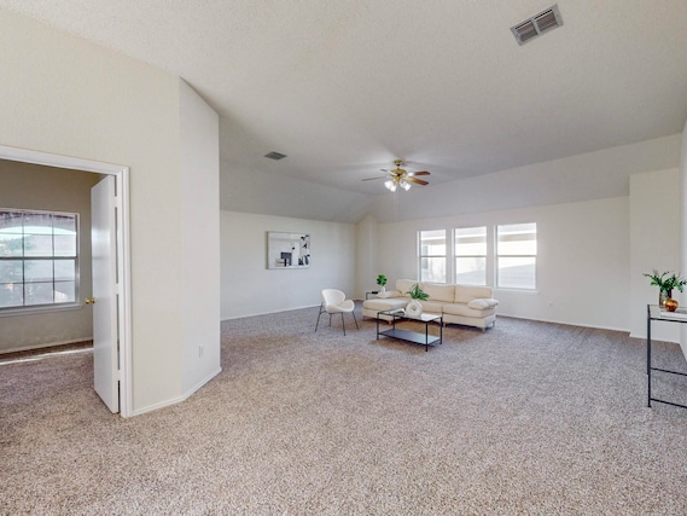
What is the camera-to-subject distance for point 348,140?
14.3 ft

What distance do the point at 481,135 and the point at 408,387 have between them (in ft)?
10.8

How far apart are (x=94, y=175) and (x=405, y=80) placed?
4.77 m

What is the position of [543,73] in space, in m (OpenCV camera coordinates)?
(1.78, -1.64, 2.69)

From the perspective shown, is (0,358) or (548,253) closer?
(0,358)

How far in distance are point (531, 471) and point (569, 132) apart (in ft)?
13.0

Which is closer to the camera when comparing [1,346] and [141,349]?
[141,349]

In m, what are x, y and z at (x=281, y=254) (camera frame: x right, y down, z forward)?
(-1.51, -0.09, 7.79)

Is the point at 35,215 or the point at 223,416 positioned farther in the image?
the point at 35,215

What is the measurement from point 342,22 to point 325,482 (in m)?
3.00

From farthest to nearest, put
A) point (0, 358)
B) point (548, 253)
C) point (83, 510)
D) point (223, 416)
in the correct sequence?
point (548, 253) → point (0, 358) → point (223, 416) → point (83, 510)

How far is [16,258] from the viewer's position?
4.49 metres

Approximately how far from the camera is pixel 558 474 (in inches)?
72.7

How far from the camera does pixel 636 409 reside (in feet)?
8.44

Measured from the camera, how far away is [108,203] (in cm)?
267

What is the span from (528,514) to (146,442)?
247 cm

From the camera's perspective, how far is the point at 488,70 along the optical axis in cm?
269

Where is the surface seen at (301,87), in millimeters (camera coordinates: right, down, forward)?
(-401, -1652, 3032)

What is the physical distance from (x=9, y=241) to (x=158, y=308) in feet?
11.4

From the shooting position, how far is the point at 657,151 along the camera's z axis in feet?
13.8

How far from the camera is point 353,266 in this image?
9.74 m

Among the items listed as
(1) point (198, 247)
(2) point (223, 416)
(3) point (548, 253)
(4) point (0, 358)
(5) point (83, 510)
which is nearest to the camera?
(5) point (83, 510)

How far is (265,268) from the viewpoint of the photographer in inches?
294
